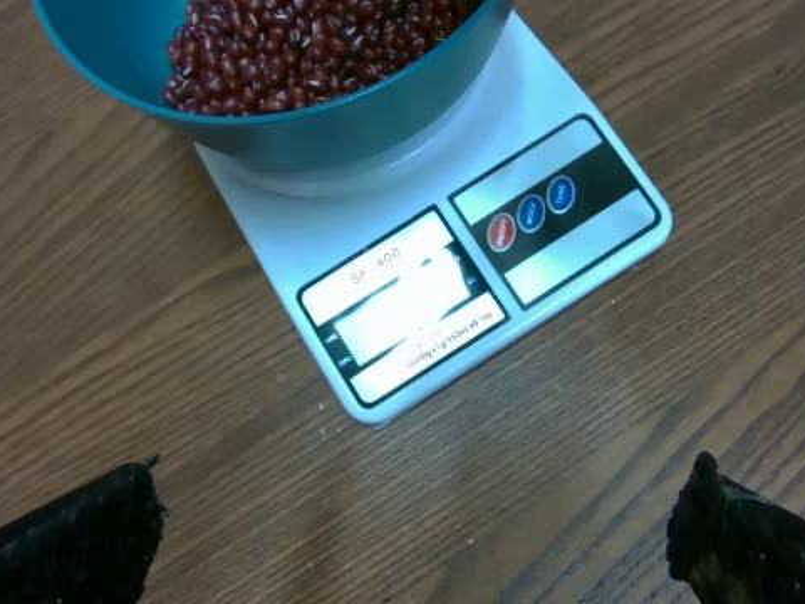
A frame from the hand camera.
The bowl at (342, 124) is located four inches from the end effector's fingertips.
